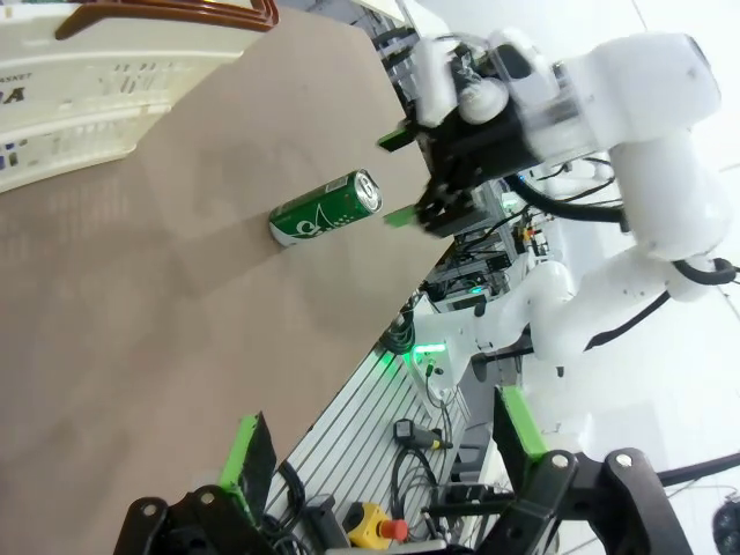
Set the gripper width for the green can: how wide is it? 4.7 cm wide.
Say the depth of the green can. Roughly 43.4 cm from the viewpoint.
